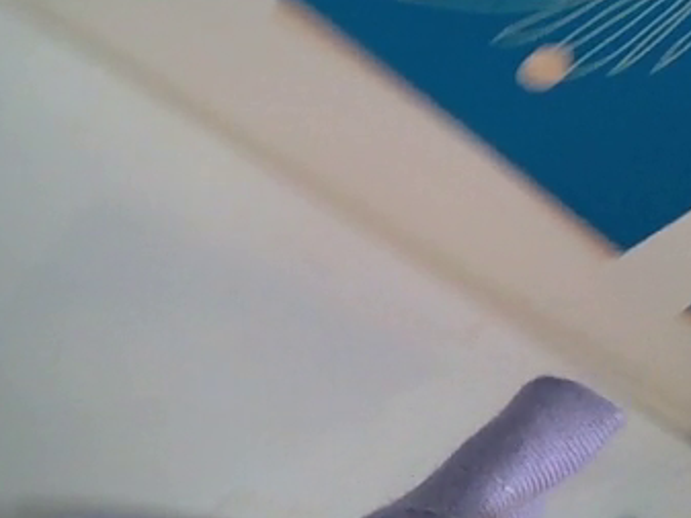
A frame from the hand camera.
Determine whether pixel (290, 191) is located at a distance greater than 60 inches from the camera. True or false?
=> false
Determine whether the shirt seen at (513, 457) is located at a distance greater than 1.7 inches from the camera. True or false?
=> true
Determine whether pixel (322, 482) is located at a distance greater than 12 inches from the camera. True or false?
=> true
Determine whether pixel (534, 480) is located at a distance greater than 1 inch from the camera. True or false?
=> true
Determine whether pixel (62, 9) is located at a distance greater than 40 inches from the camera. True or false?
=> false
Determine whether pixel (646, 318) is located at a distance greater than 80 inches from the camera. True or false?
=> false
